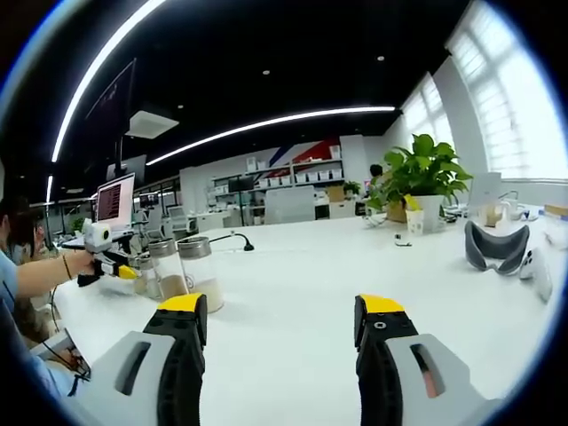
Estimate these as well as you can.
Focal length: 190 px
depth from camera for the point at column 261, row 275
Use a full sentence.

The point at column 261, row 275 lies at roughly 415 mm from the camera.

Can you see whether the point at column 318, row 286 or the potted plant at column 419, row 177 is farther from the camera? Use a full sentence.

Comparing the potted plant at column 419, row 177 and the point at column 318, row 286, the more distant object is the potted plant at column 419, row 177.

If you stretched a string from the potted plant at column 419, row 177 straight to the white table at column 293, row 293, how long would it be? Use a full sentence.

distance from the potted plant at column 419, row 177 to the white table at column 293, row 293 is roughly 584 mm

